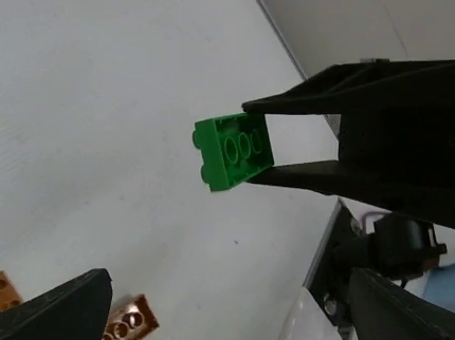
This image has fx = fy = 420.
how far ahead of the gripper tips is the green lego along its axis
=> 72 millimetres
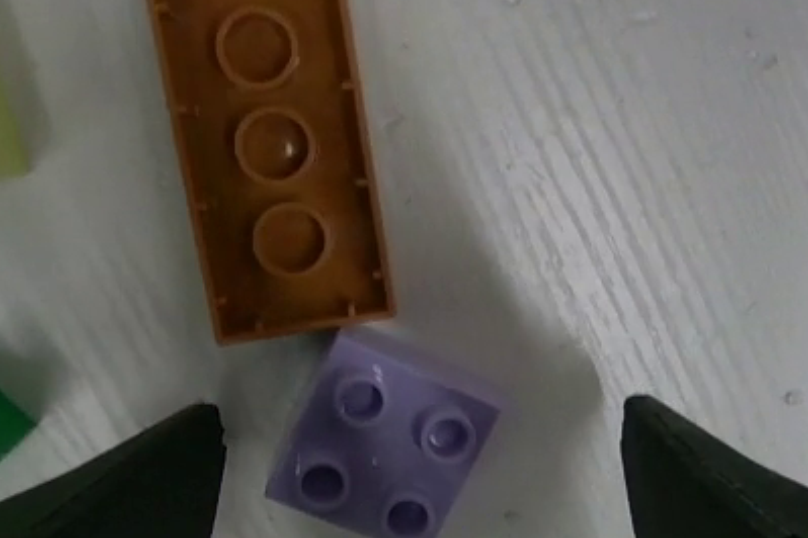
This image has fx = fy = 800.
how far ahead of the gripper tips is the orange plate brick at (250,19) along its axis
=> 40 millimetres
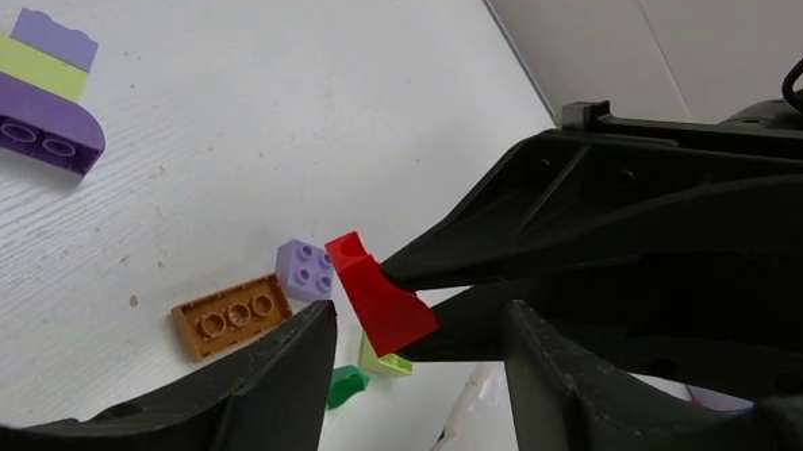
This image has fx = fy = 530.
how far ahead of the gripper tips is the yellow-green brick at (22,62) along its axis
=> 134 millimetres
